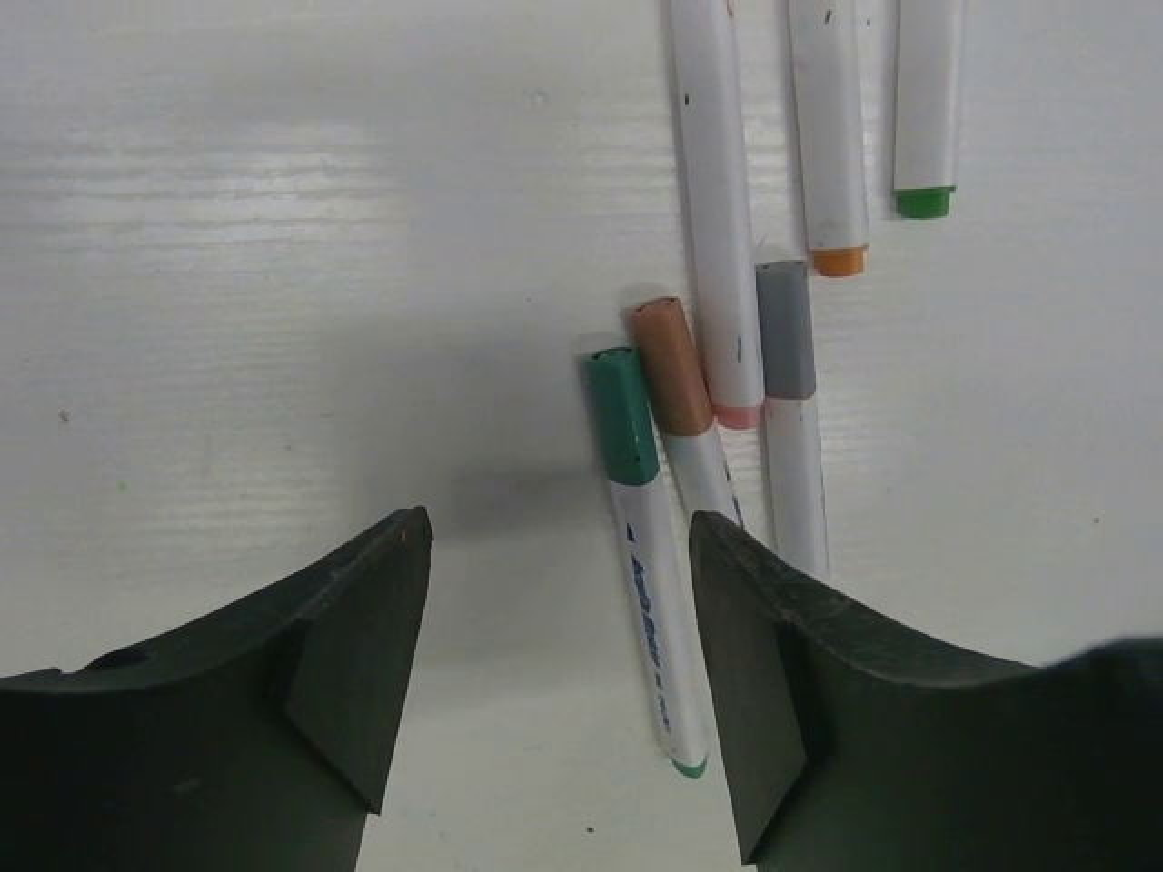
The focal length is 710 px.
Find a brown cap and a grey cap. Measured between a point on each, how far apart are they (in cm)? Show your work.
Brown cap: pixel (676, 386), depth ≈ 16.1 cm
Grey cap: pixel (785, 307), depth ≈ 15.8 cm
Difference across the image ≈ 3.0 cm
Depth difference = 16.1 - 15.8 = 0.3 cm
Straight-line distance = √(difference across the image² + depth difference²) = √(3.0² + 0.3²) = 3.0 cm
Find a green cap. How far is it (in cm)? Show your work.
Pixel: (615, 380)
Opposite edges: (609, 349), (636, 486)
Size in pixels = √((636 - 609)² + (486 - 349)²) = 140 px
Real size ≈ 3.3 cm
Distance from the camera = focal length × real size / size in pixels = 710 × 3.3 / 140 = 16.7 cm
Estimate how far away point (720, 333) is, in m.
0.158
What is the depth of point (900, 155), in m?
0.155
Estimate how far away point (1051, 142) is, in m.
0.163
